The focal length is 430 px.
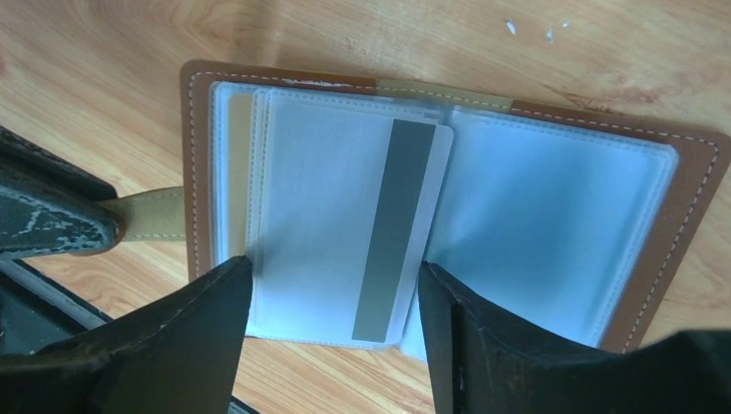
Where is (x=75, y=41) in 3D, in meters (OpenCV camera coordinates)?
(-0.123, -0.070, 0.178)

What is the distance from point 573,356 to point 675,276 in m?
0.094

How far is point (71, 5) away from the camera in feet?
0.568

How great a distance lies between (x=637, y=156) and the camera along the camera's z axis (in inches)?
4.74

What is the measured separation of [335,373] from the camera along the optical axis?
0.194 m

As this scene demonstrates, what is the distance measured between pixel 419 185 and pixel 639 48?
0.069 metres

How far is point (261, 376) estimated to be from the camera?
21.2 cm

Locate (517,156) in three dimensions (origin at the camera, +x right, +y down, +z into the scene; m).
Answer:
(0.045, -0.015, 0.128)

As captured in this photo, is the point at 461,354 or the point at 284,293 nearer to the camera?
the point at 461,354

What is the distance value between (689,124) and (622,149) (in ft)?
0.063

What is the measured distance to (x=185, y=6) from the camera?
157mm

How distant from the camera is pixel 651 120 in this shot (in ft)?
0.403

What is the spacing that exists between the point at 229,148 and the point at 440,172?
0.215ft

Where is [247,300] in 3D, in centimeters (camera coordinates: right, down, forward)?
(-4.0, 3.1, 14.1)

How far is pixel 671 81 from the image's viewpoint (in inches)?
4.66

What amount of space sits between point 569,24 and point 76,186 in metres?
0.144

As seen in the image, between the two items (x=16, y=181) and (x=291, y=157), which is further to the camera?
(x=291, y=157)

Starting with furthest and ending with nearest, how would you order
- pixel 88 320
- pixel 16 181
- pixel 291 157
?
pixel 88 320 > pixel 291 157 > pixel 16 181

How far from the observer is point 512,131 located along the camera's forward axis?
0.127 meters

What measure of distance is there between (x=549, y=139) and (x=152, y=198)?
12.2cm

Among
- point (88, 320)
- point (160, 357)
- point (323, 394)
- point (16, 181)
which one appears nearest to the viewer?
point (160, 357)

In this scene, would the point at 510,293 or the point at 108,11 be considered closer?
the point at 510,293

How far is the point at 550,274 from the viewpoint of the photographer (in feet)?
0.440
